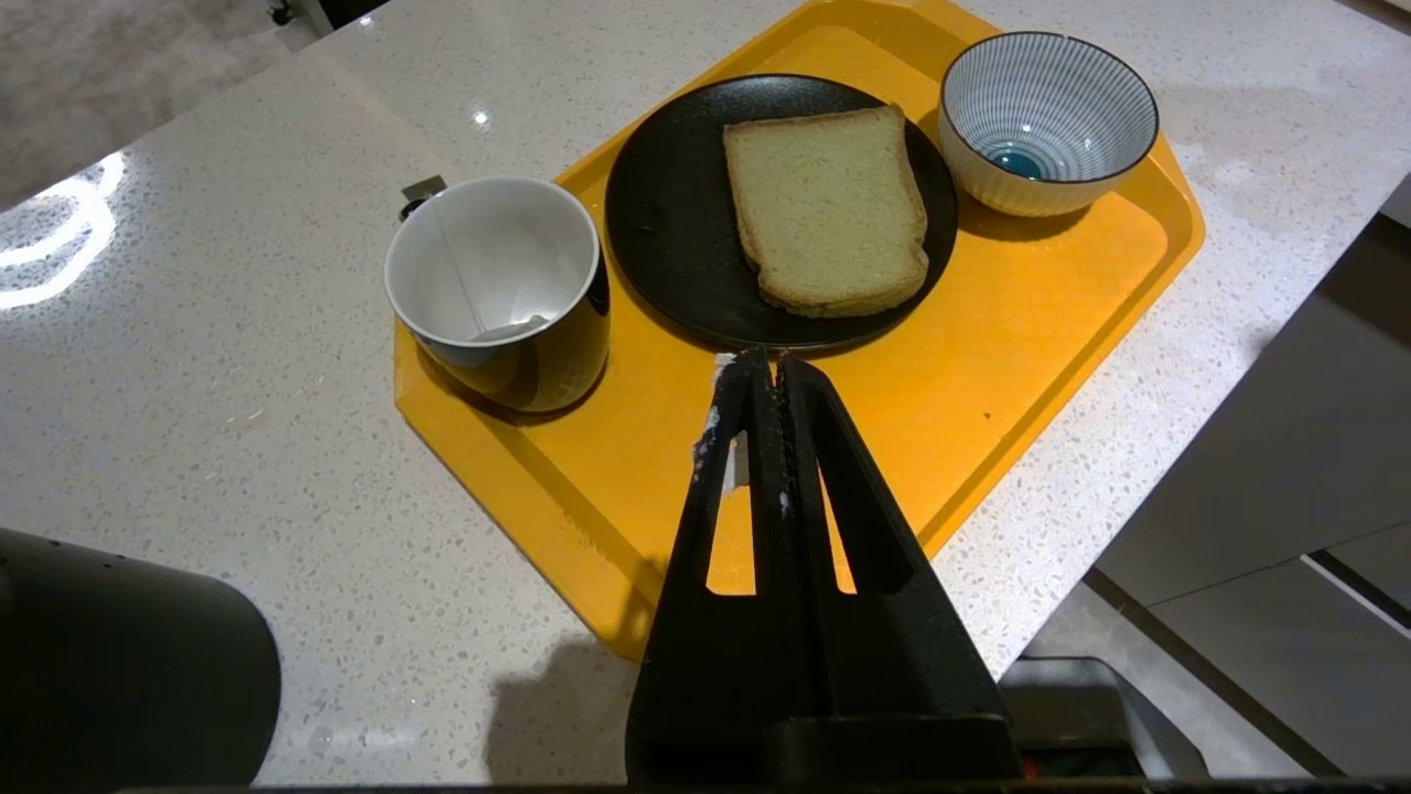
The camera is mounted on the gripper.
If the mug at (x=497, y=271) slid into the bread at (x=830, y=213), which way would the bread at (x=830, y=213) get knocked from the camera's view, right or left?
right
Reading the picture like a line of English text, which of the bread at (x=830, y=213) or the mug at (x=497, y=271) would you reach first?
the mug
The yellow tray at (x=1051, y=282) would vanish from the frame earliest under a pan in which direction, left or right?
left
